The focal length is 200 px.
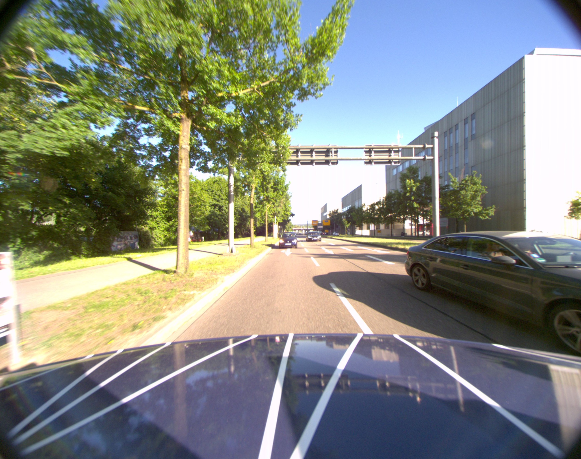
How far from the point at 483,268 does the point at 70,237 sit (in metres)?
18.6

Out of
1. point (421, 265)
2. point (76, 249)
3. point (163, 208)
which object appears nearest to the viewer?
point (421, 265)

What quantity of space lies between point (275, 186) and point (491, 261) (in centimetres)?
2466

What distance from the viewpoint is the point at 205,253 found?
45.9 ft

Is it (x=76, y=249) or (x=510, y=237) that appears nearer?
(x=76, y=249)

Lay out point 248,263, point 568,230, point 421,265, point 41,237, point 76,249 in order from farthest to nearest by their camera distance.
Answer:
point 568,230 → point 76,249 → point 41,237 → point 248,263 → point 421,265

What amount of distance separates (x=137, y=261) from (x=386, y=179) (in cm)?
6784

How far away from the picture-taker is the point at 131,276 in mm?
7176

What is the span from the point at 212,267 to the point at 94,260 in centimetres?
838

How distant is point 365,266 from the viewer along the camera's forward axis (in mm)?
8961

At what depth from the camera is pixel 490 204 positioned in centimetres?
3047

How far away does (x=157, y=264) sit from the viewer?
9521 millimetres

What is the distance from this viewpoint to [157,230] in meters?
22.4

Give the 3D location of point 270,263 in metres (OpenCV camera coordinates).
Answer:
(-1.10, 1.65, 10.81)

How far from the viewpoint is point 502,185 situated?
93.9ft

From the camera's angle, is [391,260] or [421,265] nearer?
[421,265]

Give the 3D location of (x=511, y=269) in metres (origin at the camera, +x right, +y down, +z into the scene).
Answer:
(3.80, 0.65, 3.52)

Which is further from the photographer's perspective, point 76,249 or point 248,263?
point 76,249

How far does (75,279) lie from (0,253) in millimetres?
5023

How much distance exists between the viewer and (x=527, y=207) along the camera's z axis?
25.8 meters

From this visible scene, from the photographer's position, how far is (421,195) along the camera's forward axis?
3570 centimetres

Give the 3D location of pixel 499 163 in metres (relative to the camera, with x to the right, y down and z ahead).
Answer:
(29.58, -9.62, 28.99)

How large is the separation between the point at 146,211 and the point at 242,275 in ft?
44.5
